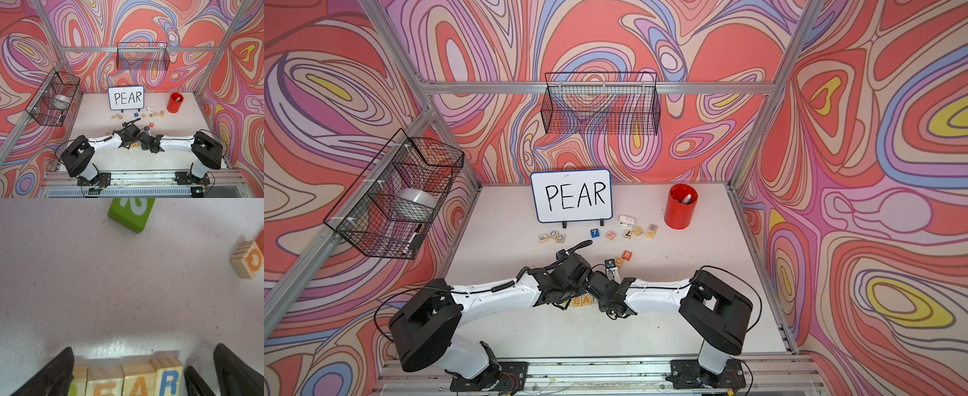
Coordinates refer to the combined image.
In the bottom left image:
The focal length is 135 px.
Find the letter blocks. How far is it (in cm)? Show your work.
Position in the image: (112, 373)
Edge pixels: (86, 383), (122, 383)
Size in the image = 122 - 86 = 36 px
Actual size ≈ 2.9 cm
Distance = focal length * actual size / size in the image = 135 * 2.9 / 36 = 10.9 cm
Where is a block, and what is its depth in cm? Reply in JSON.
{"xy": [137, 373], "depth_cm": 11.7}
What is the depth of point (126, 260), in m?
0.12
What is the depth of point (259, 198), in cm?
16.8
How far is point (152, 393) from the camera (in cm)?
12.2
